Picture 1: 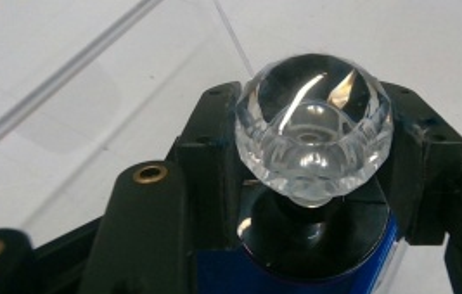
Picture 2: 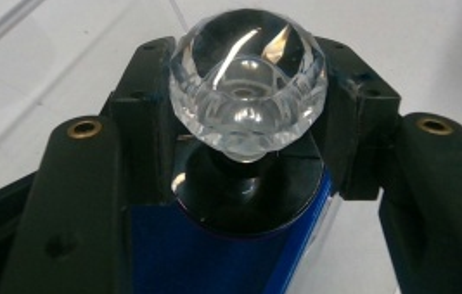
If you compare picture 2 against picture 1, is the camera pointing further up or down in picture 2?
Down
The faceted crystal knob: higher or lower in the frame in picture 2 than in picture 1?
Higher
